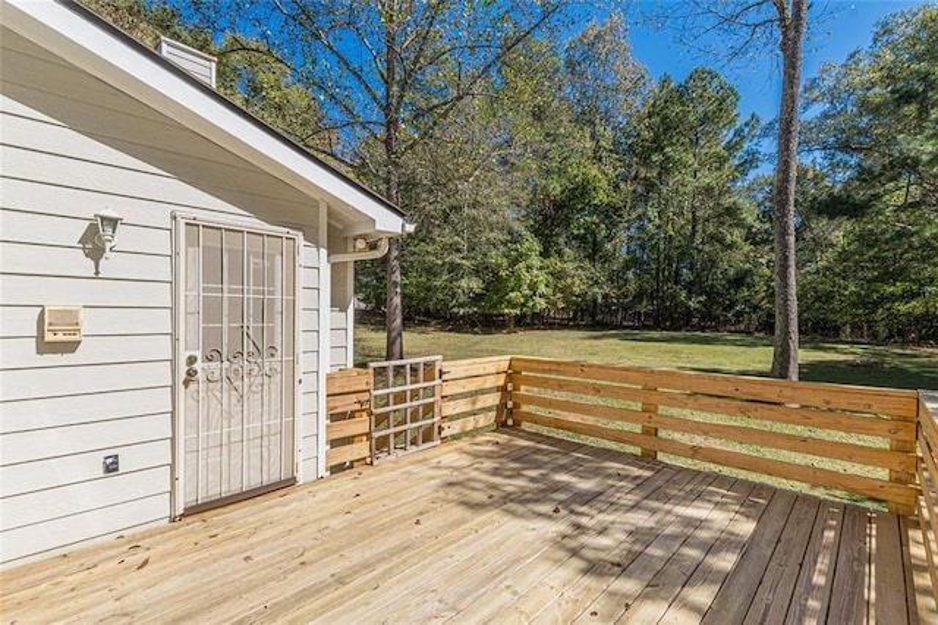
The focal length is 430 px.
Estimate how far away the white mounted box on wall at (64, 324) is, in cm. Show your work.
Endpoints: (42, 324), (82, 324)
True size ~ 22.7 cm
Apparent size = 82 - 42 = 40 px
Distance from the camera = focal length * true size / apparent size = 430 * 22.7 / 40 = 244.0 cm
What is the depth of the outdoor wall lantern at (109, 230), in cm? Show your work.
Endpoints: (101, 210), (108, 257)
True size ~ 28.4 cm
Apparent size = sqrt((108 - 101)**2 + (257 - 210)**2) = 48 px
Distance from the camera = focal length * true size / apparent size = 430 * 28.4 / 48 = 254.4 cm
